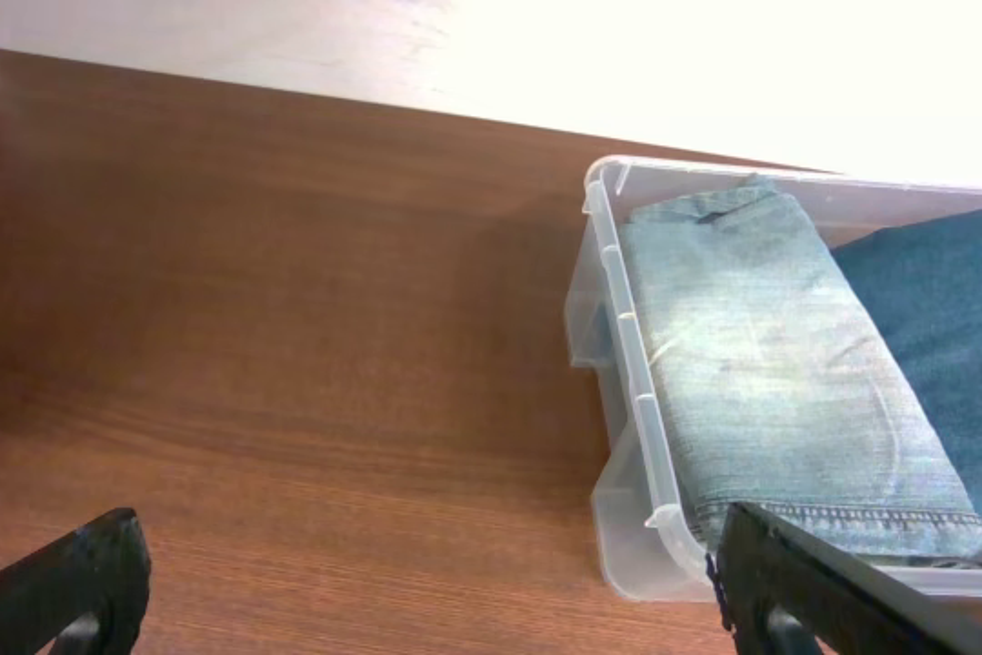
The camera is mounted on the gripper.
Please say if the dark garment located at (931, 272) is on the left or right of the tool.
Right.
What's the remaining forward stroke to the dark garment located at (931, 272) in inches? Roughly is fine.
11 inches.
